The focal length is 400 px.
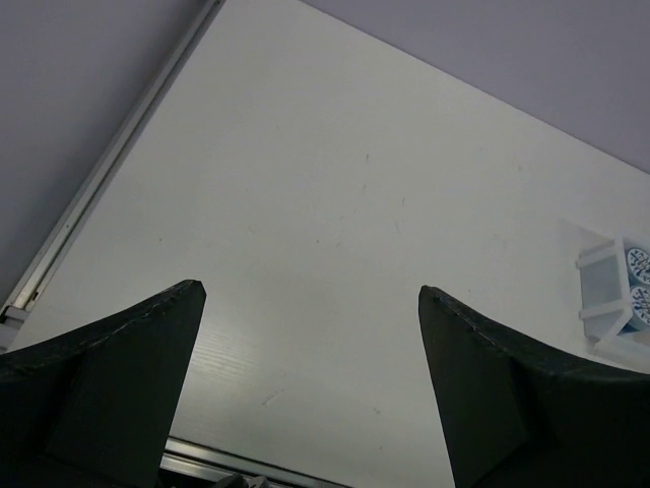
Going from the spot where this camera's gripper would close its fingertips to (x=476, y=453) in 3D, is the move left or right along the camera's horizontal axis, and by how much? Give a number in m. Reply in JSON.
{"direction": "right", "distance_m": 0.042}

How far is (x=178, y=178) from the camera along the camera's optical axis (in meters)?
0.504

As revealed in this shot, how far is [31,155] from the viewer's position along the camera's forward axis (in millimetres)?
403

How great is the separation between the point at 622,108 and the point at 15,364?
92.9 cm

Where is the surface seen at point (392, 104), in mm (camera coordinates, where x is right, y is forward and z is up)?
(114, 671, 242)

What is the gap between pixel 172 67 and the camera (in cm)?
57.7

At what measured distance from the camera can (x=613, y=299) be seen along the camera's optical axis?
1.890 ft

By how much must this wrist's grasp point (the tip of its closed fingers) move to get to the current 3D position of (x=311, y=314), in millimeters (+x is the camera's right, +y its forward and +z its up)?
(-11, 340, -65)

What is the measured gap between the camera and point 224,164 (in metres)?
0.532

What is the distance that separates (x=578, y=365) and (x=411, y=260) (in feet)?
1.621

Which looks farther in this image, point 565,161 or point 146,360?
point 565,161

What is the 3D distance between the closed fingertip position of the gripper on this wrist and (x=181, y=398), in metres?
0.331

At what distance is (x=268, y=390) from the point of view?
44.1 cm

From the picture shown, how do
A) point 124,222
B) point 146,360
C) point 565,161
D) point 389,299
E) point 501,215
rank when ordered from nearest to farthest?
point 146,360
point 124,222
point 389,299
point 501,215
point 565,161

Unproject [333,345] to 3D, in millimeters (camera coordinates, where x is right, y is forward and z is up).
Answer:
(10, 484, -118)

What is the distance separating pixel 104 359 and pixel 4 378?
0.082 ft

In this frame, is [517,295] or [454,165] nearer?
[517,295]

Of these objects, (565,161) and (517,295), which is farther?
(565,161)

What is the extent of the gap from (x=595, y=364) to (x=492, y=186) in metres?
0.645

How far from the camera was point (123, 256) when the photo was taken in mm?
449

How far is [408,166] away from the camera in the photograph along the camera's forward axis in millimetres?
629

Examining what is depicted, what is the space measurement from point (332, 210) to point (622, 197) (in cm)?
60.8

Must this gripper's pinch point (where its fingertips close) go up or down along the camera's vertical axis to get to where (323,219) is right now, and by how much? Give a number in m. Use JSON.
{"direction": "up", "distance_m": 0.056}

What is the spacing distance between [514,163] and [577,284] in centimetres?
23.2

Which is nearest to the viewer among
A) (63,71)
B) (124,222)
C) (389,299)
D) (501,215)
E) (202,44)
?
(63,71)

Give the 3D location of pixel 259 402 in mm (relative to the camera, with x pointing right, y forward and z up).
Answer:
(-72, 435, -168)

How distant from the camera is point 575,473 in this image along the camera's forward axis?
61mm
